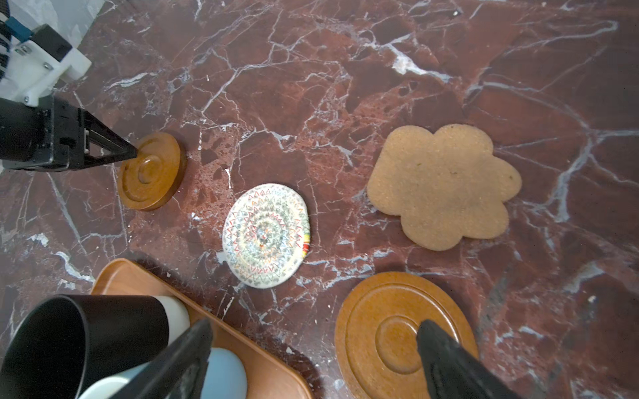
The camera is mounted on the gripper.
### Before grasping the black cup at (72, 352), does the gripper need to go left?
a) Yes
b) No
a)

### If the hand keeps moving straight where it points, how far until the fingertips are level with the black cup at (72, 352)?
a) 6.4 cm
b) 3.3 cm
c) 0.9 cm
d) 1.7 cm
a)

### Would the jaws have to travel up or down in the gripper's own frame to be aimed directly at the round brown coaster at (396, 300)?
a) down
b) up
a)

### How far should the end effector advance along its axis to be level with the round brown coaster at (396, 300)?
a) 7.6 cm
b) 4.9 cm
a)

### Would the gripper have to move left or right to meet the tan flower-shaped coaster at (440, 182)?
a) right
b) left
a)

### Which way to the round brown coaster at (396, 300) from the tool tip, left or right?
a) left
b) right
b)

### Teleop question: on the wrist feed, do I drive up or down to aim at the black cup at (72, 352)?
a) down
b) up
a)

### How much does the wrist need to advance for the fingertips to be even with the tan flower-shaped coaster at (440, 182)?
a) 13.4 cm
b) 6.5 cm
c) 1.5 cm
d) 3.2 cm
a)

